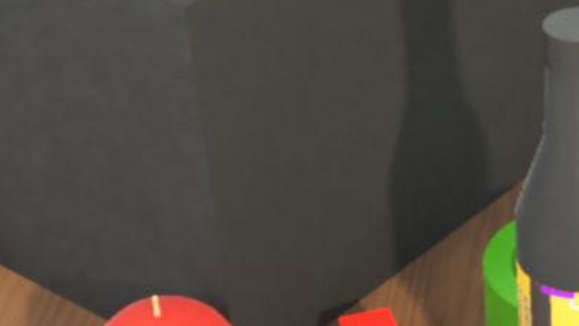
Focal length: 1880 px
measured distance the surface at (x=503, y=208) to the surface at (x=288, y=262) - 17 cm.
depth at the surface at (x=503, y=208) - 108 cm.
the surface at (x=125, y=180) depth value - 94 cm.
